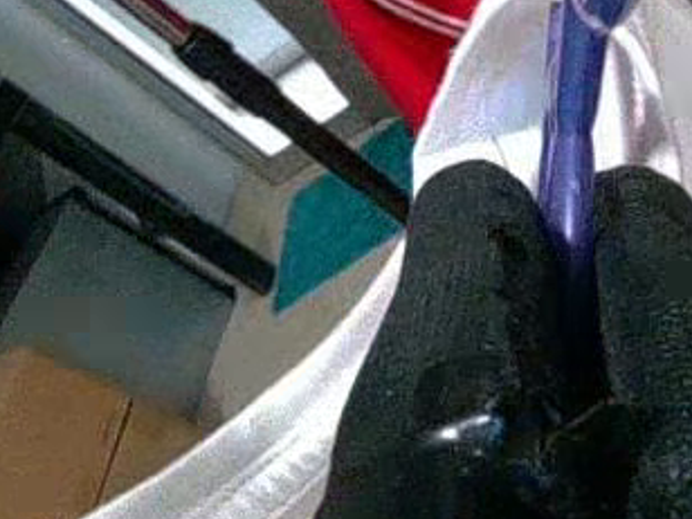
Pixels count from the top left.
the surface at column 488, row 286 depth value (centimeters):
7.0
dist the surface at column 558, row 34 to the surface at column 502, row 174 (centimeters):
1.4
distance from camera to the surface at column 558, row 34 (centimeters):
8.0
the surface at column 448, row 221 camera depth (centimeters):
7.9
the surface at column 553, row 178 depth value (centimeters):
8.4
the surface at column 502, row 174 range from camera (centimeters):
8.5
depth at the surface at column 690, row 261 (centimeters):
7.3
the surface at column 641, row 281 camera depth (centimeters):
7.1
